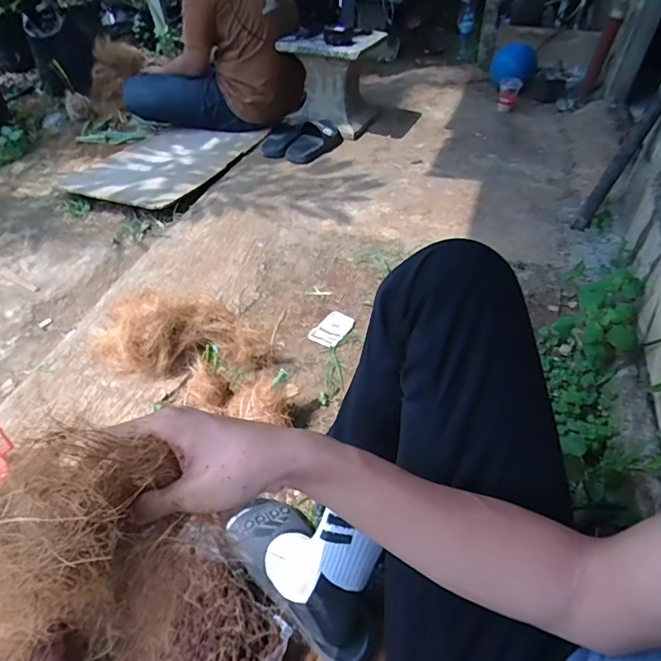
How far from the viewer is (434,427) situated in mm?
413

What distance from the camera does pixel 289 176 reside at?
158.4 centimetres

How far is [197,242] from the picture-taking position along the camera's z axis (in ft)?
4.29

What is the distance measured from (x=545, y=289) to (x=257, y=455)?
3.239 feet

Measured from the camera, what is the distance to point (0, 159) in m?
1.75

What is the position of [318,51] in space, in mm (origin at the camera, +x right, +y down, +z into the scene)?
(-47, -1062, 1778)

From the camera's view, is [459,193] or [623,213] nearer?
[623,213]

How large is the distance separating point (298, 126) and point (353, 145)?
24.8 cm

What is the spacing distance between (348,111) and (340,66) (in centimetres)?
16.1

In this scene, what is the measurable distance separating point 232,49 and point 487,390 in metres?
1.96

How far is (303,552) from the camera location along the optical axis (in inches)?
23.65

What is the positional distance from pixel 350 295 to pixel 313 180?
1.966 ft

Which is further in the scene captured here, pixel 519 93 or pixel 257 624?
pixel 519 93

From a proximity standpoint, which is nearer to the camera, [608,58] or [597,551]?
[597,551]

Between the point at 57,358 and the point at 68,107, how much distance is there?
5.530 feet

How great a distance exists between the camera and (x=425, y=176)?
1.53 metres

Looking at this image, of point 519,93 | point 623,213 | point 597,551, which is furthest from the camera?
point 519,93

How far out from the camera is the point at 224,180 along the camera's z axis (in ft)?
5.32

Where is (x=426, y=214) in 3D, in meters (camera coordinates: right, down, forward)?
(0.276, -0.334, 1.339)

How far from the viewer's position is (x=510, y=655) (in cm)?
39.1

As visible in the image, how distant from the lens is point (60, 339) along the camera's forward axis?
3.440ft

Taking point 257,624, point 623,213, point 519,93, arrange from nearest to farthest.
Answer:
1. point 257,624
2. point 623,213
3. point 519,93

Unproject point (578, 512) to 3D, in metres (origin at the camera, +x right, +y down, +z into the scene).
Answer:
(0.328, 0.240, 0.616)
